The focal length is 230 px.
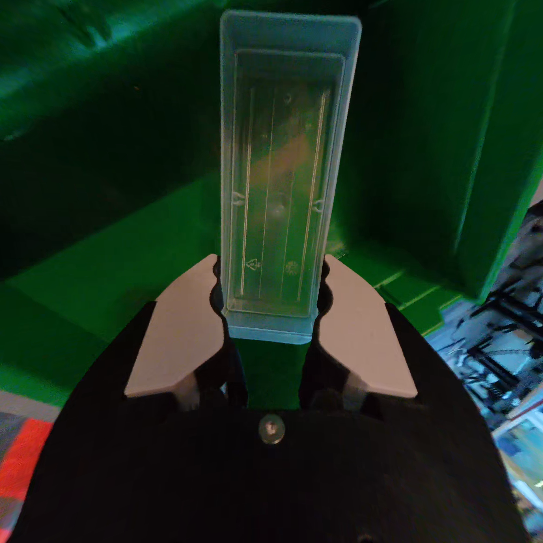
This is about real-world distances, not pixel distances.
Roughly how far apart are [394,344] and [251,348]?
0.098 m

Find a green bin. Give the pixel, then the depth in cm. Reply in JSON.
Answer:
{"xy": [117, 264], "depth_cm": 16.2}

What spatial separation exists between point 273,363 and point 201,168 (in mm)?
134

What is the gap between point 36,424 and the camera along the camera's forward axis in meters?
0.723

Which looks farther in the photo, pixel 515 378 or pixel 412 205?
pixel 515 378

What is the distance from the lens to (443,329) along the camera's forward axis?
242.1cm

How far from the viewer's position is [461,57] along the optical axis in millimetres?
106

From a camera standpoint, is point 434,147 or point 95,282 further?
point 95,282

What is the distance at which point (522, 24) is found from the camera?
8.6cm

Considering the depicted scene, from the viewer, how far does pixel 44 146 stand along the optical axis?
0.116 metres

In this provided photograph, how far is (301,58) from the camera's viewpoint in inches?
3.81

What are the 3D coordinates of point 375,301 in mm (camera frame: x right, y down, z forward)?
(42, 12, 92)

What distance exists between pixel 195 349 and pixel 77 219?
12.9cm

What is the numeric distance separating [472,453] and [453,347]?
3.658m

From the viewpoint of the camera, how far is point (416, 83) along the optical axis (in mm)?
128

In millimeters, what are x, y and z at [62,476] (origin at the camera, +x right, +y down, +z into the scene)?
(-42, 41, 46)

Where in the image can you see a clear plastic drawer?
[279, 182]

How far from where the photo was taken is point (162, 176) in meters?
0.142
